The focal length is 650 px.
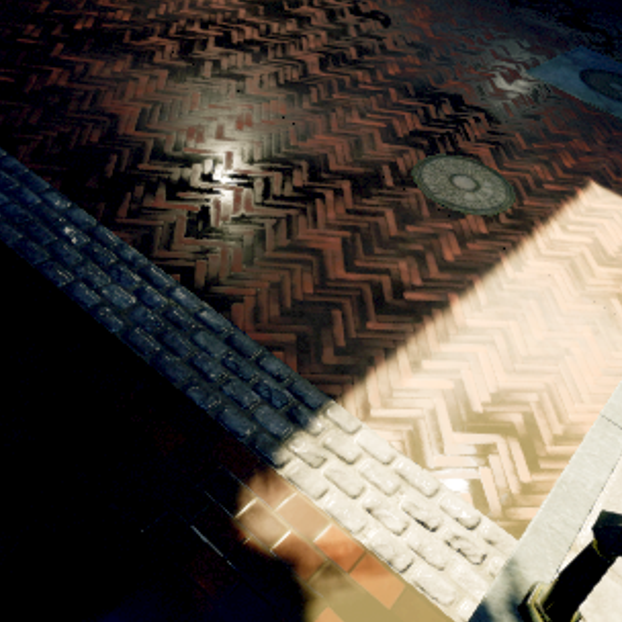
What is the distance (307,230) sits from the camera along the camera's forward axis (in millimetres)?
5417

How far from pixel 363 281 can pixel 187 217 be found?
4.88 ft

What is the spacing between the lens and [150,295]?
4.65 meters

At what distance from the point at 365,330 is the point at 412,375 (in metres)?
0.49

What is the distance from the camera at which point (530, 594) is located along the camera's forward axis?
3.17 m

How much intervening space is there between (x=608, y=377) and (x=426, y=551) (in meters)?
2.08

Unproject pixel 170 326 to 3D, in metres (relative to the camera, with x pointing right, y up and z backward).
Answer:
(-0.89, -0.09, -4.47)

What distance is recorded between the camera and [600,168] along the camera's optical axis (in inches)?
273

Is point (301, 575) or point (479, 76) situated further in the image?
point (479, 76)

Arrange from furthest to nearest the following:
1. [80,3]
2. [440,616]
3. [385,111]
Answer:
[80,3] > [385,111] > [440,616]

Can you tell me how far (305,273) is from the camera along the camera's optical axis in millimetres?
5030

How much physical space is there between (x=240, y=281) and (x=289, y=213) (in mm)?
961

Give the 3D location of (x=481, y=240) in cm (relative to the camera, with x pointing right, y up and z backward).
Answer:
(153, 63, -565)

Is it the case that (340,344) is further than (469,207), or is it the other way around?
(469,207)

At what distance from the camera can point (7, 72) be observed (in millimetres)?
6563

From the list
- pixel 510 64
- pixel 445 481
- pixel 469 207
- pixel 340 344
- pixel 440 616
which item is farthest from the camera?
pixel 510 64

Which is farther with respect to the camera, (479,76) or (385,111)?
(479,76)

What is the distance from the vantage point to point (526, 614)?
312cm

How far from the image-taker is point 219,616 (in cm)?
321

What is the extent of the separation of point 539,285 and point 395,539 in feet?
8.80

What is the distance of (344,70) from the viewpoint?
25.5ft

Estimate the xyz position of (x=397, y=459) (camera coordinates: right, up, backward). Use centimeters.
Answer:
(53, -88, -392)

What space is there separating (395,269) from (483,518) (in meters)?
2.17
